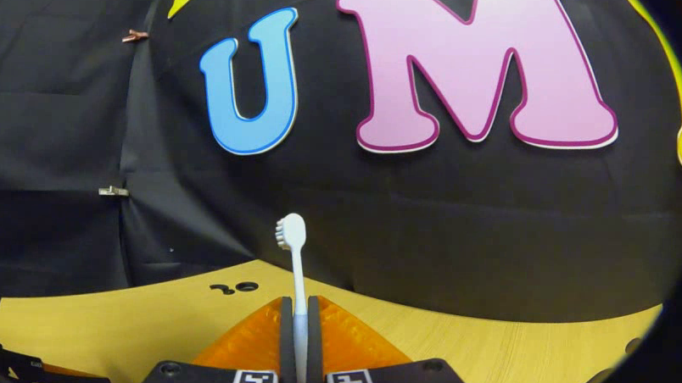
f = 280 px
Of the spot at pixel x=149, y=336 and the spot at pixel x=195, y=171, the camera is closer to the spot at pixel x=149, y=336.
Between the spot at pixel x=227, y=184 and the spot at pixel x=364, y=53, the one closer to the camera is the spot at pixel x=364, y=53.
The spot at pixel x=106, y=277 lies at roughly 62.6 cm from the camera.
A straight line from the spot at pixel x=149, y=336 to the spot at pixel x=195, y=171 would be 53.3 cm long.
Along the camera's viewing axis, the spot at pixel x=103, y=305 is 36.8 cm out.
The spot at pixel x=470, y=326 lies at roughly 36.4 cm from the camera.
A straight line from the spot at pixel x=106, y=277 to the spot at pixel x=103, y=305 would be 38.4 cm long.
